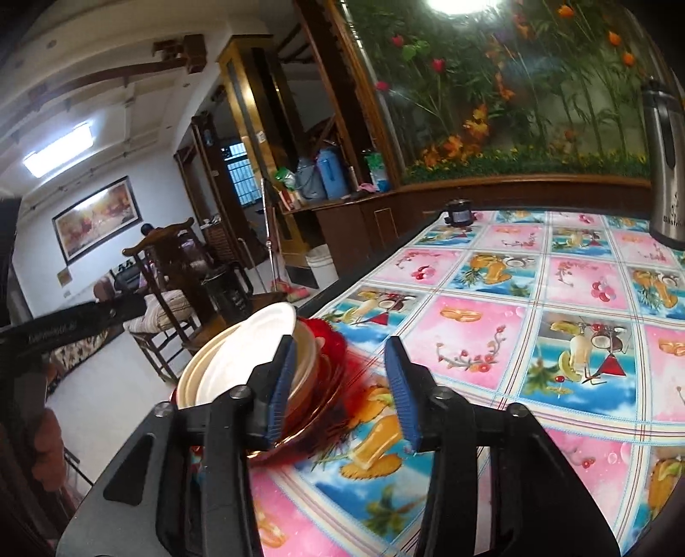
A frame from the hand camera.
Question: How far is the surface at (164, 199) from me, looking through this camera?
Answer: 390 cm

Question: Give me the range from the camera to the surface at (432, 248).
Answer: 49 cm

Question: Guess how far the surface at (351, 163) is from the lens.
Answer: 159 cm

Question: Please report the distance between the lens and the surface at (475, 361).
Answer: 22 cm

Question: Is the camera closer to the surface at (411, 119) than to the surface at (426, 344)? Return a boolean.
Answer: false

Question: How far away from the viewer does the surface at (223, 238) sit?
Answer: 379 cm

Question: What's the distance between the surface at (432, 248) and the surface at (426, 344)?
Answer: 27 cm

